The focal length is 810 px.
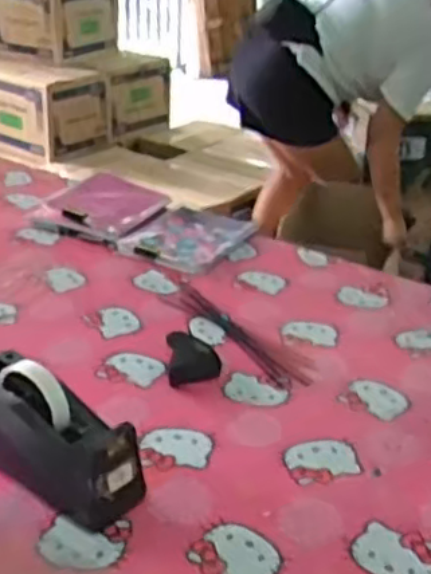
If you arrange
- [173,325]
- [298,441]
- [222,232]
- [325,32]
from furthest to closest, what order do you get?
[325,32], [222,232], [173,325], [298,441]

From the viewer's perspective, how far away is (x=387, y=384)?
1.007 m

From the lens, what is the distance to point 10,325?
109.2cm

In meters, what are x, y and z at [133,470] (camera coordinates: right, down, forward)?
(-0.078, 0.174, 0.762)

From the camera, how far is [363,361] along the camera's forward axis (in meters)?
1.045

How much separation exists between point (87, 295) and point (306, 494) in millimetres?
498

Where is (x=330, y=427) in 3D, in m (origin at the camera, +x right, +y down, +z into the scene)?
(0.133, 0.162, 0.926)

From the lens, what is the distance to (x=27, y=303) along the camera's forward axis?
1.152 m

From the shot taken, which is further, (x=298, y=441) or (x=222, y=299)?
(x=222, y=299)

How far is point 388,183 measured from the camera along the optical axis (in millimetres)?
2409

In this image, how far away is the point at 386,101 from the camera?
7.704 feet

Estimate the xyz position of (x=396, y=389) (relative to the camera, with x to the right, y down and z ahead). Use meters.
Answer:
(0.224, 0.127, 0.997)

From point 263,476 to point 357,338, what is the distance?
32.5cm

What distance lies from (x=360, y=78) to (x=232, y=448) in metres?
1.664

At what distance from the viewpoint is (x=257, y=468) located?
0.855m

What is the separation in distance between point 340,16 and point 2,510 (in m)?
1.861

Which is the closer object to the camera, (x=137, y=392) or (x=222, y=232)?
(x=137, y=392)

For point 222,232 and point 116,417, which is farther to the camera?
point 222,232

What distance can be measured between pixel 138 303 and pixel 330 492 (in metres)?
0.446

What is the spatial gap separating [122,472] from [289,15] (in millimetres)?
1808

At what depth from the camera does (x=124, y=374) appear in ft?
3.267

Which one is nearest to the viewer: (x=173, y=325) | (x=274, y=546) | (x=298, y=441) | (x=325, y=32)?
(x=274, y=546)

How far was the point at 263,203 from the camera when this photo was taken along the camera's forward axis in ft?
8.525
